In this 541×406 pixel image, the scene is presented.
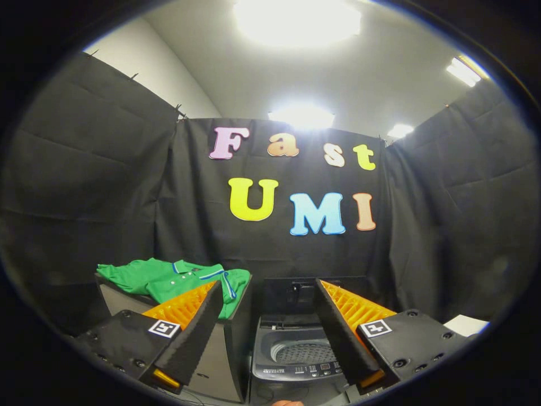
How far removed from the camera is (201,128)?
119.0 centimetres

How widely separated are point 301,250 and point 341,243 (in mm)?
274

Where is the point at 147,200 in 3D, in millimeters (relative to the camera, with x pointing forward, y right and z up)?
(906, -739, 21)

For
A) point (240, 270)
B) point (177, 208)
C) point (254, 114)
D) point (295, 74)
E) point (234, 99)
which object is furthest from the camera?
point (254, 114)

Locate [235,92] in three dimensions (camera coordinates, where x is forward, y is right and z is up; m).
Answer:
(1.926, -0.461, 1.676)

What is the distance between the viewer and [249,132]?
1.23m

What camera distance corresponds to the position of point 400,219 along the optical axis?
1024mm

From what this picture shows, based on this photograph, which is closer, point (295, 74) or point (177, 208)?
point (177, 208)

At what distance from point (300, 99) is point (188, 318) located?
2.69 m

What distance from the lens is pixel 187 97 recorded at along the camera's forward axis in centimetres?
142.8

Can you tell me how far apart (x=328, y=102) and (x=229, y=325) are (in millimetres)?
2798

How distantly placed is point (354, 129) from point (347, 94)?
979 millimetres

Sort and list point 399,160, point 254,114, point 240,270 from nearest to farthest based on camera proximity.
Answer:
1. point 240,270
2. point 399,160
3. point 254,114

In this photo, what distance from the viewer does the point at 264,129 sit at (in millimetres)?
1258

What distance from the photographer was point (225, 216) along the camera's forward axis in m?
1.07

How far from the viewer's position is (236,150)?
118.6cm

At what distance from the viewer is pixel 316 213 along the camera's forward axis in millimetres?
1127

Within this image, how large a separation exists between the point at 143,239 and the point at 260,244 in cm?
70.7

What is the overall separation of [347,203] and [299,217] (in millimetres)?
364

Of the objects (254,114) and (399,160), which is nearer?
(399,160)

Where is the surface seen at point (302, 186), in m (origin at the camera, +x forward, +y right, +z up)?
(1.178, 0.209, 0.126)

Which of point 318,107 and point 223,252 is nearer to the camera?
point 223,252

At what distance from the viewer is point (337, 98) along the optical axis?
1.98 meters
